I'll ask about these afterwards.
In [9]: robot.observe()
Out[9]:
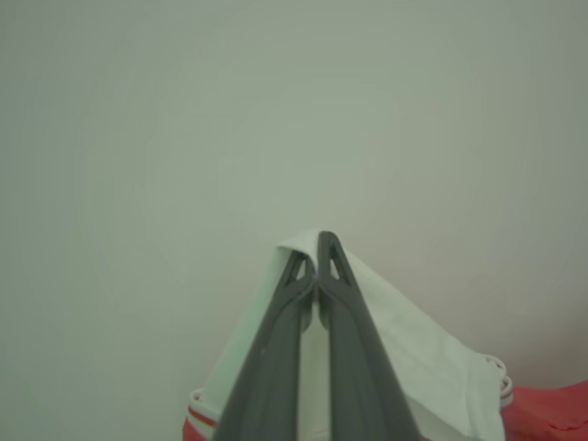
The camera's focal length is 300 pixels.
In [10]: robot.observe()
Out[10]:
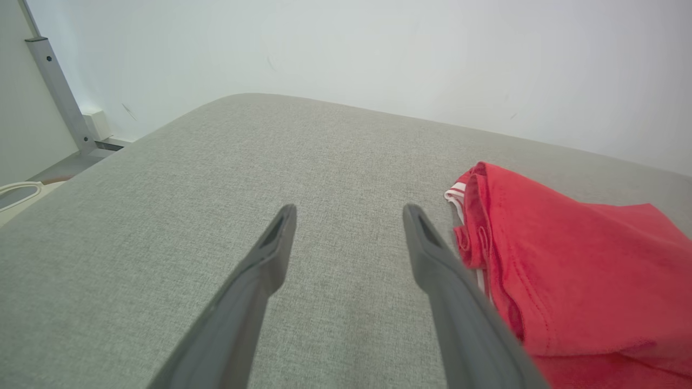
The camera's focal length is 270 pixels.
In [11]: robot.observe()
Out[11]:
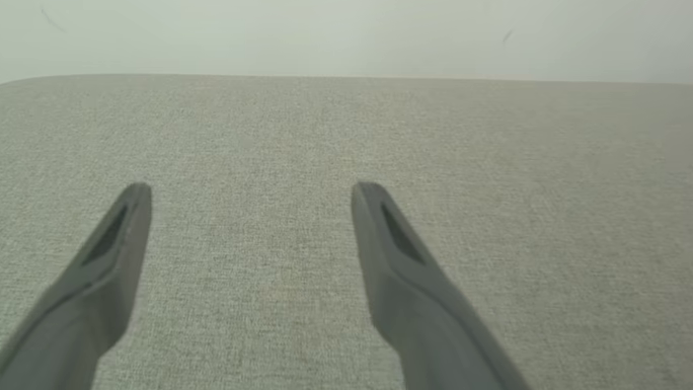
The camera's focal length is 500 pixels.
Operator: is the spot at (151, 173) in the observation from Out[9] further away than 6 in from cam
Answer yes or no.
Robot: Yes.
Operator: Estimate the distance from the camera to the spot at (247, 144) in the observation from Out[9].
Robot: 12.1 in from the camera.
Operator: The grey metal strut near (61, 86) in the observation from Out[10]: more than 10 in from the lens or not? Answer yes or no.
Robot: Yes.
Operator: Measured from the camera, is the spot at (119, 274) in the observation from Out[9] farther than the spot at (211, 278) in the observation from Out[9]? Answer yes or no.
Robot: No.
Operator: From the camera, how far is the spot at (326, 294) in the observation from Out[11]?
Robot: Roughly 9.3 in from the viewpoint.
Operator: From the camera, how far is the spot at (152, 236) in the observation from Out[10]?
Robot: Roughly 8.0 in from the viewpoint.
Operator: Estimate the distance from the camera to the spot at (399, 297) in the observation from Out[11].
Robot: I'd say 3.3 in.
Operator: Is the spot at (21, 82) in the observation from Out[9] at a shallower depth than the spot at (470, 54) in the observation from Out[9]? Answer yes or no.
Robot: Yes.
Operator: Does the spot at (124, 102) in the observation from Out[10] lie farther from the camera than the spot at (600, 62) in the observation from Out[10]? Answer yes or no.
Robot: Yes.
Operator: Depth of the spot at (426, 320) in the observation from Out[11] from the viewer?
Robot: The depth is 3.0 in.
